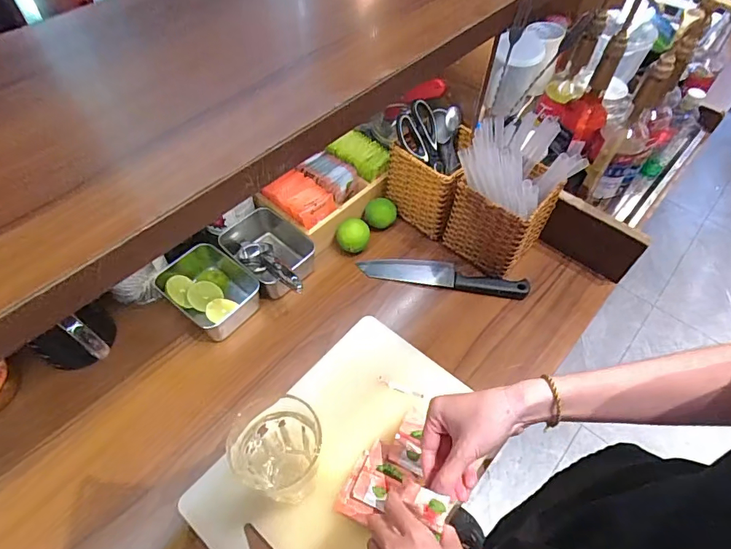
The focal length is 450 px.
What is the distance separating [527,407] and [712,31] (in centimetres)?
89.6

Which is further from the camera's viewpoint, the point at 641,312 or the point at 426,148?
the point at 641,312

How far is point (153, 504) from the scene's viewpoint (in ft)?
1.712

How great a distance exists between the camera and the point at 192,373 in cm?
61.8

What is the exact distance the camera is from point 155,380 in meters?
0.613

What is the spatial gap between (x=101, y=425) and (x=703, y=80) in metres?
1.195

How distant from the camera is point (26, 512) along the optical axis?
515 mm

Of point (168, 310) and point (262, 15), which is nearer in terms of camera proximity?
point (168, 310)

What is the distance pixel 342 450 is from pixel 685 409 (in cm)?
36.8

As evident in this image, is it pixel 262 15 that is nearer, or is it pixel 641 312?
pixel 262 15

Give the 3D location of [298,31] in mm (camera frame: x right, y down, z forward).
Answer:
(-134, -482, 894)

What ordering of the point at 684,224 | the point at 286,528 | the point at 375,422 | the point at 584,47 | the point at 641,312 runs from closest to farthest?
the point at 286,528
the point at 375,422
the point at 584,47
the point at 641,312
the point at 684,224

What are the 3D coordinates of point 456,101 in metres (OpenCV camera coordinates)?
(0.149, -0.282, 0.733)

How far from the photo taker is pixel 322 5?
79.3 cm

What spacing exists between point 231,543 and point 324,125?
18.10 inches

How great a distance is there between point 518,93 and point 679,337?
110.7 cm

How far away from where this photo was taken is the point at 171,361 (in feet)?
2.060

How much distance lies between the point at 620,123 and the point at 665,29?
0.426 metres

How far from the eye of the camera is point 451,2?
547mm

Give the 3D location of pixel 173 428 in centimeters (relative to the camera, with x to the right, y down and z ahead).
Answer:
(-24.9, 20.0, 57.8)

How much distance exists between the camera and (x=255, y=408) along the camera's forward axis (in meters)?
0.592

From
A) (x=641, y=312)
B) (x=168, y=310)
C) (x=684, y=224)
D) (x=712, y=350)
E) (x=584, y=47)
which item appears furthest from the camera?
(x=684, y=224)

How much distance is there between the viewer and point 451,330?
0.675m
